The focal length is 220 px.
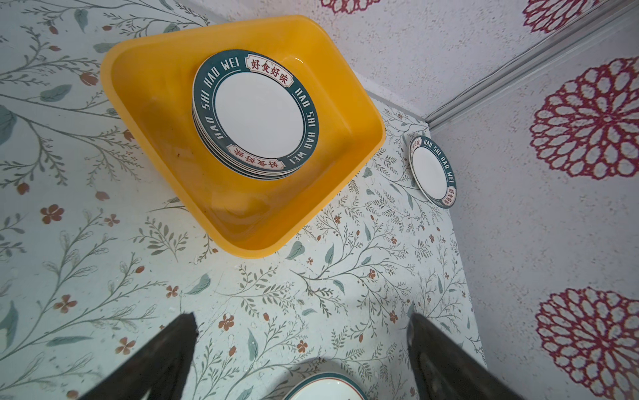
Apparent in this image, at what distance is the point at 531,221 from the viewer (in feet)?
1.602

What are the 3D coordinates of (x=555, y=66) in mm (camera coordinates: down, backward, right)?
(-267, -483, 552)

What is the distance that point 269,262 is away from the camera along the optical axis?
302 mm

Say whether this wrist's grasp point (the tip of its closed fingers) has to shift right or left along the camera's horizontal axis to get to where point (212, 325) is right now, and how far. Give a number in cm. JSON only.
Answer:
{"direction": "left", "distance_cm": 9.8}

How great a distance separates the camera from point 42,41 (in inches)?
9.76

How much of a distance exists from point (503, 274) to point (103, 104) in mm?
794

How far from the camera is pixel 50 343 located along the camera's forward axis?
0.620ft

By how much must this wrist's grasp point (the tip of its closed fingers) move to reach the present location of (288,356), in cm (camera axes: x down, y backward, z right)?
(13.5, -18.6, -1.4)

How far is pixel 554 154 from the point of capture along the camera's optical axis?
1.540 feet

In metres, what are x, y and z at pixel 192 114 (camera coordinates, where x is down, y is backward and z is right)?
(-0.098, -0.278, -0.134)

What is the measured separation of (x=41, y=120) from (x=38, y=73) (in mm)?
53

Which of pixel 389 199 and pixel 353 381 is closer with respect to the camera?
pixel 353 381

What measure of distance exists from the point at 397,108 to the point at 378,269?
441 millimetres

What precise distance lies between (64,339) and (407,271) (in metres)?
0.473

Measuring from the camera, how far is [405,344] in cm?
37.6

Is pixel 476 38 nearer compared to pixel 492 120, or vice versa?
pixel 476 38

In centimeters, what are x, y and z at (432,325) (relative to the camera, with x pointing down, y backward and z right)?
(4.2, -7.9, 4.7)

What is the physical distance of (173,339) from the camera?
0.078 meters

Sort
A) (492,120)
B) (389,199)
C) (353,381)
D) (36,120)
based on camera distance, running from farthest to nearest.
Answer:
(492,120), (389,199), (353,381), (36,120)

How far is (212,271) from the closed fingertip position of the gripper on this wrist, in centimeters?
20.2

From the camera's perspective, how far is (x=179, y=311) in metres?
0.239

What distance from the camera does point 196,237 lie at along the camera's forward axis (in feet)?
0.876

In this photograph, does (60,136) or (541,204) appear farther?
(541,204)

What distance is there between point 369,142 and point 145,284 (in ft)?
1.228

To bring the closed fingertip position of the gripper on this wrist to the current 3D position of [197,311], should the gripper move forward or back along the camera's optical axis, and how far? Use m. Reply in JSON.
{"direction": "forward", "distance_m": 0.153}

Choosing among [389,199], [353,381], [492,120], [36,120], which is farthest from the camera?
[492,120]

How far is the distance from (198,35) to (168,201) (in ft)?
0.616
